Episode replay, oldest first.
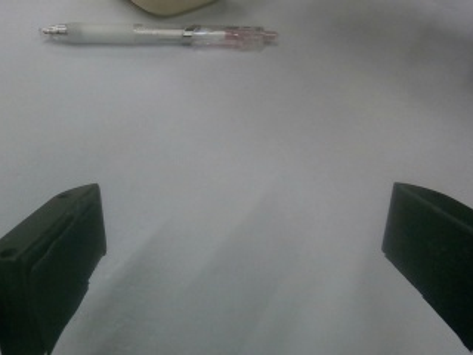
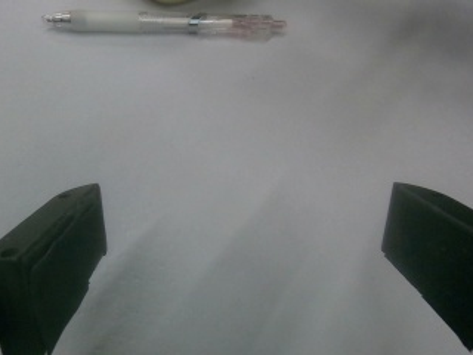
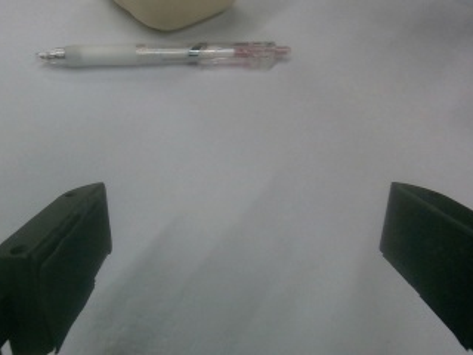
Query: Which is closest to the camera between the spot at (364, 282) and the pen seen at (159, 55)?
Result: Between the pen seen at (159, 55) and the spot at (364, 282), the nearer to the camera turns out to be the spot at (364, 282).
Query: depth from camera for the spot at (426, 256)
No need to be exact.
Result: In this image, the depth of the spot at (426, 256) is roughly 8 cm.
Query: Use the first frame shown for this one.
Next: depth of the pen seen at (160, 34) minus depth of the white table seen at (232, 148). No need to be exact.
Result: The extra depth of the pen seen at (160, 34) over the white table seen at (232, 148) is 4 cm.
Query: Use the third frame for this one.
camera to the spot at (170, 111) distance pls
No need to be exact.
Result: The distance between the camera and the spot at (170, 111) comes out to 17 cm.
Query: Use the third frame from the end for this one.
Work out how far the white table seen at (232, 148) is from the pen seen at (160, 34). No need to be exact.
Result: The Euclidean distance from the white table seen at (232, 148) to the pen seen at (160, 34) measures 10 cm.
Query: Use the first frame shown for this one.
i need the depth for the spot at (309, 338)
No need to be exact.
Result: The range from the camera to the spot at (309, 338) is 12 cm.
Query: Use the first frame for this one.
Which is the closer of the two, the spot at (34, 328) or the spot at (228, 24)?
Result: Between the spot at (34, 328) and the spot at (228, 24), the one more in the foreground is the spot at (34, 328).
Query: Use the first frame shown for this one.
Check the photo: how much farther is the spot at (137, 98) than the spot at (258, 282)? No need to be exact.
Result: The difference in camera distance, the spot at (137, 98) minus the spot at (258, 282), is 4 cm.
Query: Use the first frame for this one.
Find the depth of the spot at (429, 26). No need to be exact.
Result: Relative to the camera, the spot at (429, 26) sits at a depth of 29 cm.
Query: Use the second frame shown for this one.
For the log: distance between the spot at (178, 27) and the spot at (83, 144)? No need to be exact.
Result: The distance of the spot at (178, 27) from the spot at (83, 144) is about 10 cm.
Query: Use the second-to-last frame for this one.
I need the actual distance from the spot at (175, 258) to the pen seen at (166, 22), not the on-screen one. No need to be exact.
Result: The spot at (175, 258) and the pen seen at (166, 22) are 15 cm apart.
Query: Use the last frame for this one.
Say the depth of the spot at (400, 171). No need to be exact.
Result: The spot at (400, 171) lies at roughly 18 cm from the camera.
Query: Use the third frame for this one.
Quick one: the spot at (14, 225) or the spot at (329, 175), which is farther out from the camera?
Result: From the camera's viewpoint, the farther of the spot at (329, 175) and the spot at (14, 225) is the spot at (329, 175).
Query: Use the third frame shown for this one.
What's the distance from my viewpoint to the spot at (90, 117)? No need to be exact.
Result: The camera sees the spot at (90, 117) at a depth of 16 cm.
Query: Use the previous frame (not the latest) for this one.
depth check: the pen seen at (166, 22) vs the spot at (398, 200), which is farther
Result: Comparing the spot at (398, 200) and the pen seen at (166, 22), the more distant object is the pen seen at (166, 22).
